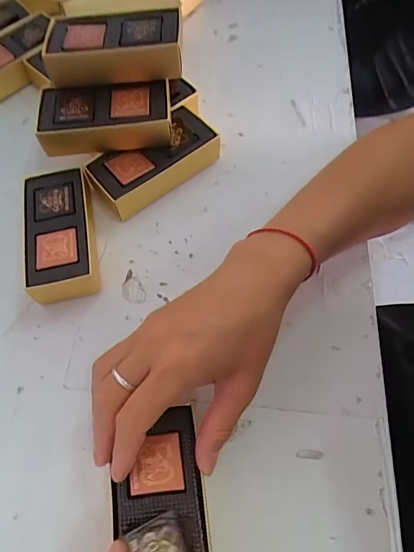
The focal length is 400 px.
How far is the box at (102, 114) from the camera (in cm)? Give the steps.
Edge pixels: (36, 124), (171, 115)
Real size ~ 11.9 cm
Apparent size = sqrt((171 - 36)**2 + (124 - 115)**2) = 135 px
Distance = focal length * real size / apparent size = 400 * 11.9 / 135 = 35.3 cm
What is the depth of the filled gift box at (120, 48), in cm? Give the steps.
Edge pixels: (42, 55), (181, 42)
Real size ~ 12.0 cm
Apparent size = sqrt((181 - 42)**2 + (55 - 42)**2) = 140 px
Distance = focal length * real size / apparent size = 400 * 12.0 / 140 = 34.3 cm
